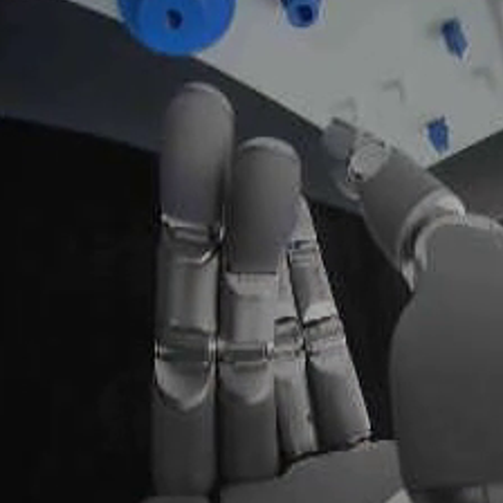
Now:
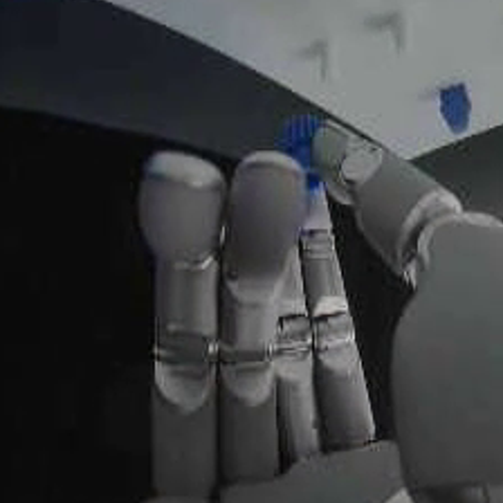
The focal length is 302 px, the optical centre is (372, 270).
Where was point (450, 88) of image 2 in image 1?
[434, 122]
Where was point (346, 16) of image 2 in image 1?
[368, 83]
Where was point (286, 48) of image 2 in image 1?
[327, 103]
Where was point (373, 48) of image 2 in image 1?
[383, 100]
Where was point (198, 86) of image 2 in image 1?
[260, 129]
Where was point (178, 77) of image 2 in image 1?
[247, 122]
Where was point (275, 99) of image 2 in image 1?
[311, 138]
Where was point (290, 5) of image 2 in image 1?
[334, 77]
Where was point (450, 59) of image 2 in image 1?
[432, 103]
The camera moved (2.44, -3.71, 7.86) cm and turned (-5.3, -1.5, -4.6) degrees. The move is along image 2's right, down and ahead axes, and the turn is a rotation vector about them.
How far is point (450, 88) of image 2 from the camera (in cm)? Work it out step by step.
Match in image 1: (434, 122)
Lens distortion: too large to triangulate
Depth ≈ 18.5 cm
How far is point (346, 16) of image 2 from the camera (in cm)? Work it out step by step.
Match in image 1: (368, 83)
Lens distortion: too large to triangulate
Depth ≈ 12.5 cm
